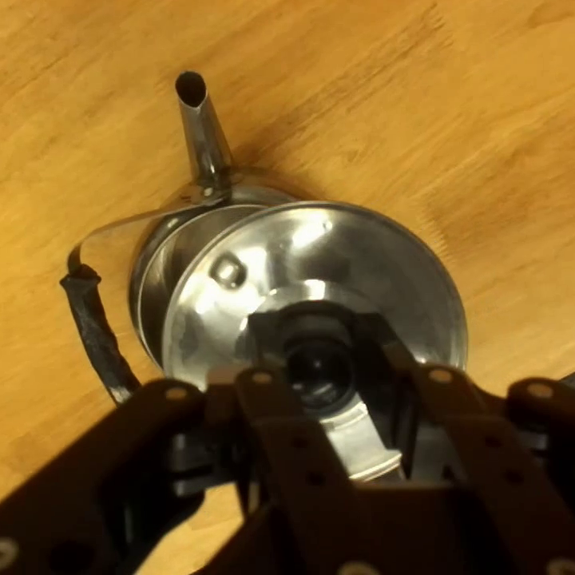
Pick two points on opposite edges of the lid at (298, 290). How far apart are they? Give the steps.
Physical span: about 8.7 cm
Edge pixels: (171, 300), (450, 279)
Apparent span = sqrt((450 - 171)^2 + (300 - 279)^2) = 280 px
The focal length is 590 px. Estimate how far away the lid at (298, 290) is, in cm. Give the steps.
Distance from the camera = focal length * physical span / apparent span = 590 * 8.7 / 280 = 18.3 cm
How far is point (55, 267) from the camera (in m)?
0.329
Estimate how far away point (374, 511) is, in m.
0.086
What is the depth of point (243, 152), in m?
0.307
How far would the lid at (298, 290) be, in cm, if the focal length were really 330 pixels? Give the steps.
Distance from the camera = focal length * physical span / apparent span = 330 * 8.7 / 280 = 10.3 cm
